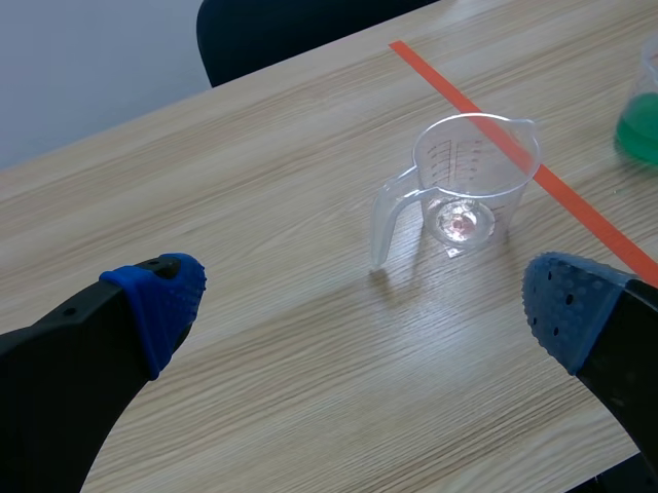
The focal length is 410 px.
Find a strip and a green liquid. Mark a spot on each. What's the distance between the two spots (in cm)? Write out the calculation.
Strip: pixel (601, 228), depth ~ 34.6 cm
Green liquid: pixel (638, 122), depth ~ 36.1 cm
Gap across the image ~ 10.6 cm
Depth gap = 36.1 - 34.6 = 1.5 cm
Total distance = sqrt(gap across the image**2 + depth gap**2) = sqrt(10.6**2 + 1.5**2) = 10.7 cm
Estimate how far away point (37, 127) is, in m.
0.631
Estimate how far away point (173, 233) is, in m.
0.427
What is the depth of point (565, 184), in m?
0.379
